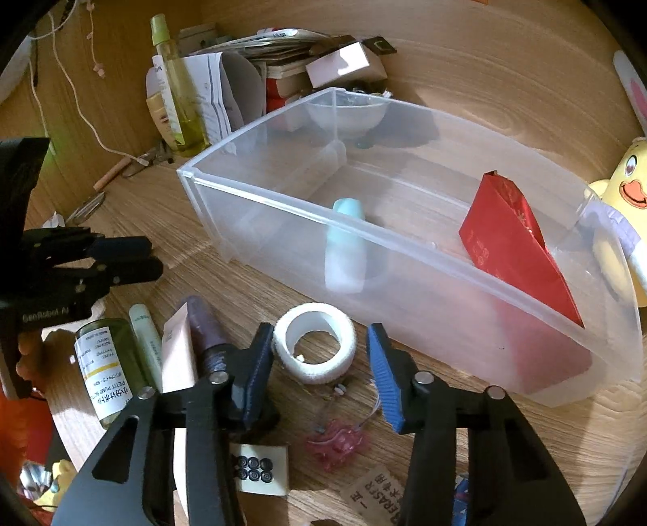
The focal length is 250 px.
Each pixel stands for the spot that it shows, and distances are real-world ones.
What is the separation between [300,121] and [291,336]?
0.151 m

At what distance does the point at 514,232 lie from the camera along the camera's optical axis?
10.8 centimetres

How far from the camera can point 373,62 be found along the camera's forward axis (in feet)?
0.655

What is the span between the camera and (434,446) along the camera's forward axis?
1.82 inches

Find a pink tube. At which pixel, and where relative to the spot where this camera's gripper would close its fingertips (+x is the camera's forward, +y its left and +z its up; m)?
(178, 348), offset (-0.032, 0.065, 0.000)

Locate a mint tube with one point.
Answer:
(346, 251)

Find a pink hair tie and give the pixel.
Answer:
(336, 445)

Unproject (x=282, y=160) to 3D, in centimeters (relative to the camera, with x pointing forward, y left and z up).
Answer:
(16.8, 2.7, 7.9)

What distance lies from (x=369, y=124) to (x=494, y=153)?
4.38 inches

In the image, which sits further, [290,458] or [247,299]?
[247,299]

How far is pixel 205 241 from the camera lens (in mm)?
187

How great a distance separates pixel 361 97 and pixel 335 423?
23.4cm

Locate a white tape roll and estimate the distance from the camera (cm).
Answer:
(316, 344), 13.3 cm

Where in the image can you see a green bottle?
(105, 364)

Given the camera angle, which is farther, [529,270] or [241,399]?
[529,270]

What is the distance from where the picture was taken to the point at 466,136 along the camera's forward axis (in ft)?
0.495

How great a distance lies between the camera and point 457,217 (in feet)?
0.603

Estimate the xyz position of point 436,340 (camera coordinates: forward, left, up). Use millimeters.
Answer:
(107, -56, -34)

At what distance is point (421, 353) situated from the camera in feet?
0.410

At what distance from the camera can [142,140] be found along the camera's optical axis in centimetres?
31.7

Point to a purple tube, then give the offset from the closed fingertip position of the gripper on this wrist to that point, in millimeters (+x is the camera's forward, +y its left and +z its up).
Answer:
(206, 328), offset (-12, 59, 6)

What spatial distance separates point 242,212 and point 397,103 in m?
0.156
